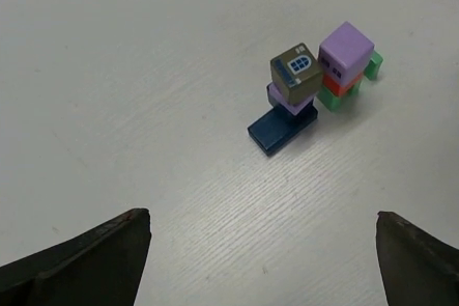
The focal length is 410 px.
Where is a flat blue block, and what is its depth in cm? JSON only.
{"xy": [278, 128], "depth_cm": 36.3}
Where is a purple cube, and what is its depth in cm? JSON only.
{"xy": [347, 48], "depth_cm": 29.6}
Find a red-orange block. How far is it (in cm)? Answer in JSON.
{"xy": [335, 84], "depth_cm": 32.7}
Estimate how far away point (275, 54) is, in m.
0.398
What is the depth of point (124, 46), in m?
0.406
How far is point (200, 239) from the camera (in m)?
0.354
